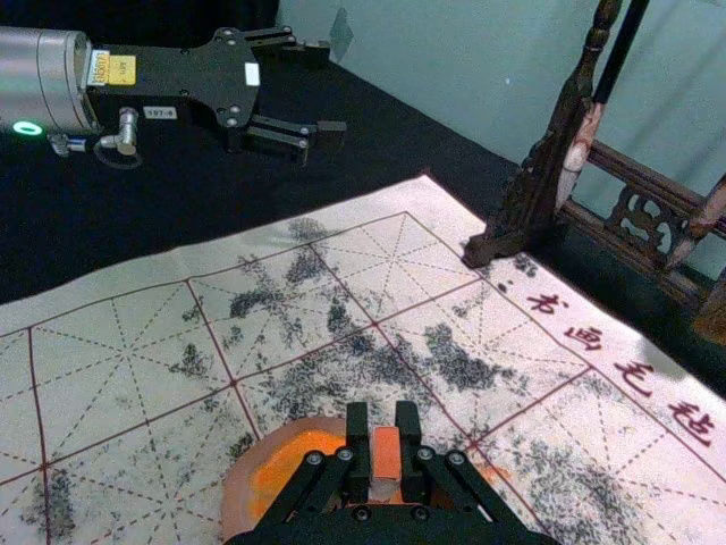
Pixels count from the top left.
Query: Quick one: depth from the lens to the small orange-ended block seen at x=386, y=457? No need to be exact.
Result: About 15 cm.
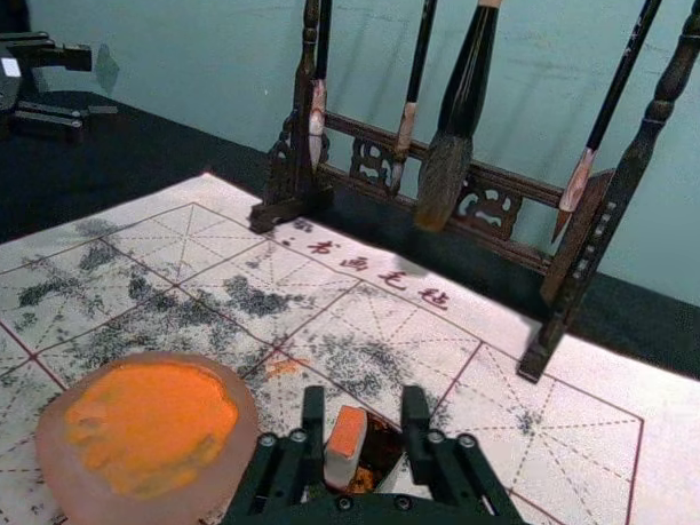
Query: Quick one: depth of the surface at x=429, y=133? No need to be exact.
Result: About 45 cm.
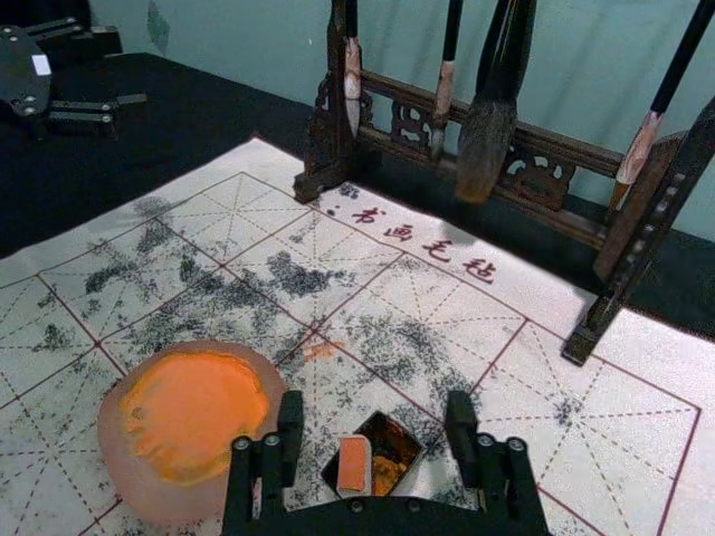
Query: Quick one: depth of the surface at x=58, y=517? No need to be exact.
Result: About 21 cm.
